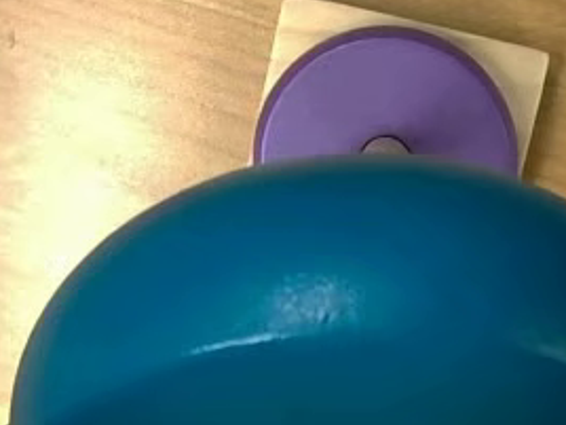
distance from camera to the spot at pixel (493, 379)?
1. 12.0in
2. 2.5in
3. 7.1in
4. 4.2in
2.
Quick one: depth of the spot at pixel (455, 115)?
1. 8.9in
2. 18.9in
1.
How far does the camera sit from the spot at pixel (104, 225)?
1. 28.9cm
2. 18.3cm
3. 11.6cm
1.
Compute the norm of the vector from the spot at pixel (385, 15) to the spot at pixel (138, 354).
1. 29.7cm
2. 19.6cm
2.
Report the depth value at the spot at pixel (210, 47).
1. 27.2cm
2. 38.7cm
1.
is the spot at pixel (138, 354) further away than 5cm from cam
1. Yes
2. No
1.
